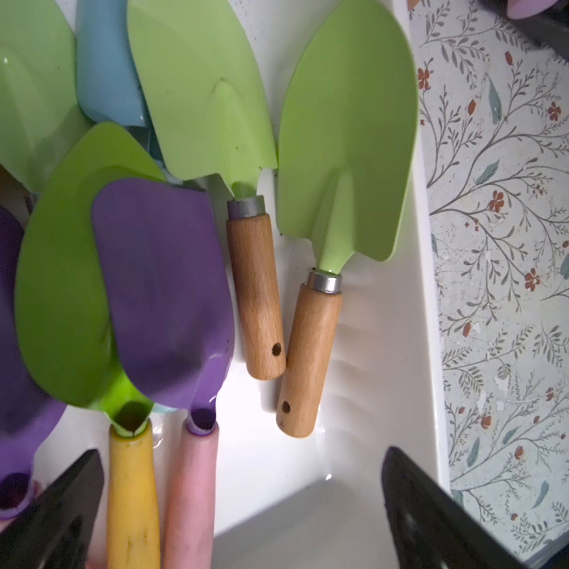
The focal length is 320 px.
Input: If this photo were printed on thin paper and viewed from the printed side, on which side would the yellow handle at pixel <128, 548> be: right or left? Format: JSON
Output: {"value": "left"}
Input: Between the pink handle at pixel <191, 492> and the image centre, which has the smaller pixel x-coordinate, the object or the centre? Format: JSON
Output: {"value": "the object"}
